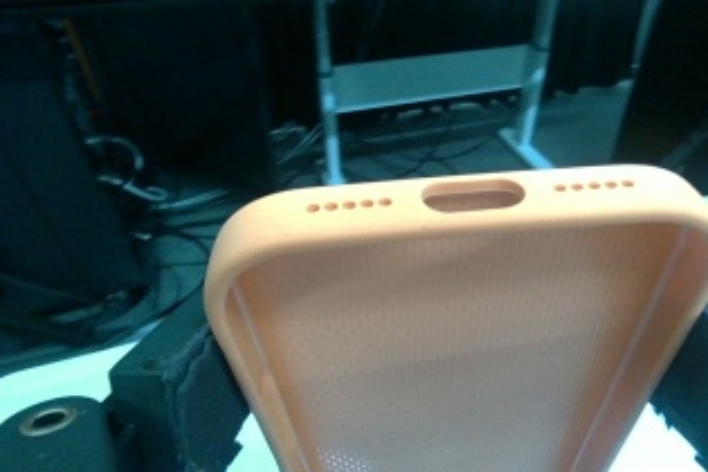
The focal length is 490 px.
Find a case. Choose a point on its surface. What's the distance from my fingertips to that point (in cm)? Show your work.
Where the fingertips would meet: pixel (453, 297), depth ~ 11.2 cm
Case: pixel (461, 360), depth ~ 8.5 cm
Forward = object depth - fingertip depth = 8.5 - 11.2 = -2.7 cm
Right of the fingertips ~ -0.1 cm
Down from the fingertips ~ 0.9 cm
Total distance = sqrt(forward**2 + right**2 + down**2) = sqrt((-2.7)**2 + (-0.1)**2 + 0.9**2) = 2.8 cm
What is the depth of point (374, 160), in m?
1.762
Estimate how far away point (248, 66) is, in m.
1.152
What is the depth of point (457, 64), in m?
1.589
